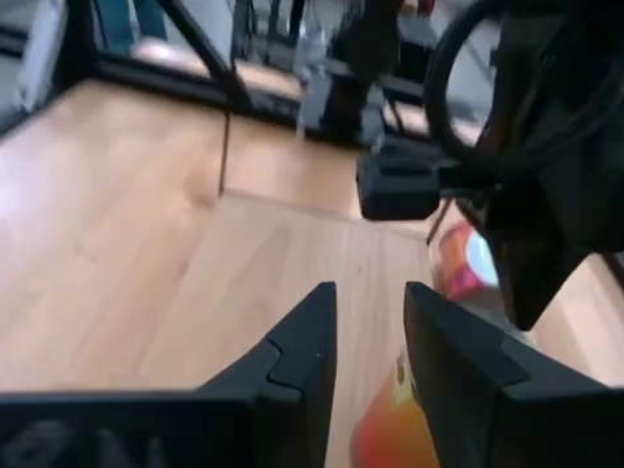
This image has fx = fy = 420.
(1) Find out if point (482, 384) is farther than 30 millimetres from the camera
Yes or no?
Solution: Yes.
(2) Can you estimate how far point (17, 219) is from point (31, 256), in millimeters?
Solution: ~52 millimetres.
(3) Distance of point (362, 415) relative to point (482, 384), in millimeters?
Solution: ~210 millimetres.
(4) distance camera point (134, 224)
(Unit: millimeters)
Solution: ~401 millimetres.
